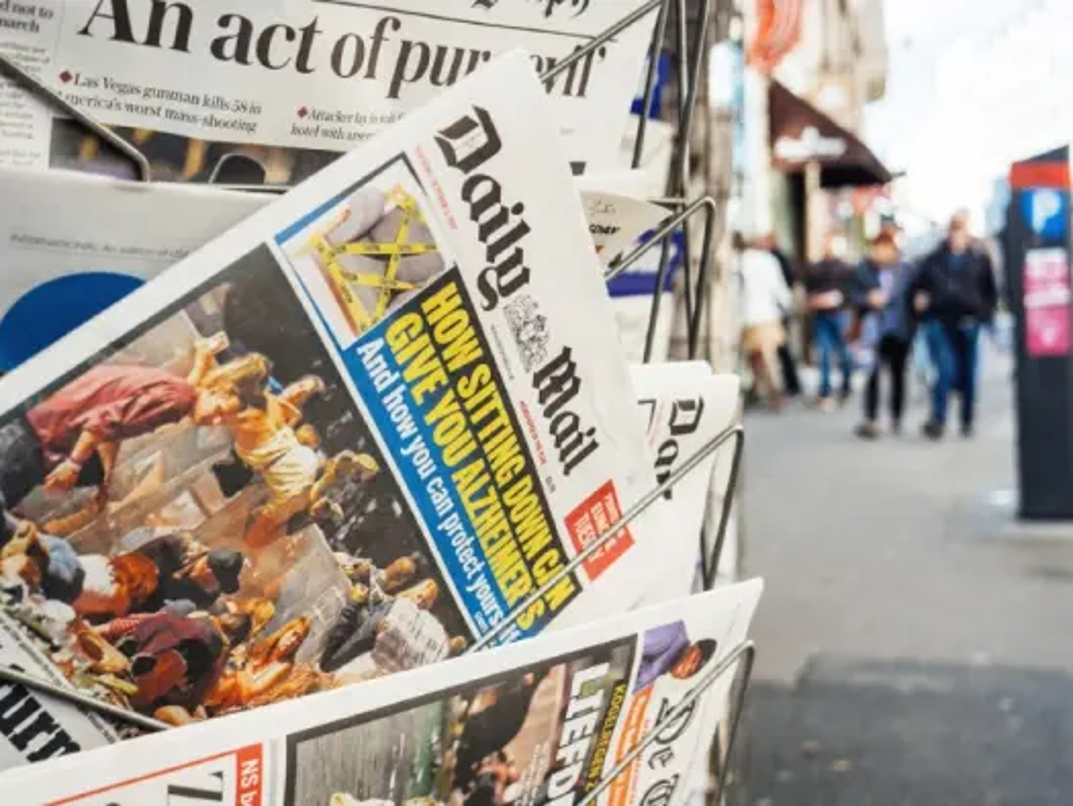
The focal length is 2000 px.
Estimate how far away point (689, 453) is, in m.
0.991
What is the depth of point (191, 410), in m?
0.839
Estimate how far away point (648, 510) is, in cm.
96.9
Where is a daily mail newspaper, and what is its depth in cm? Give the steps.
Pixel: (673, 444)
Opposite edges: (679, 596), (689, 363)
Apparent size = sqrt((689 - 679)^2 + (596 - 363)^2) = 233 px
Actual size ≈ 11.5 cm
Distance from the camera = focal length * actual size / apparent size = 2000 * 11.5 / 233 = 98.7 cm
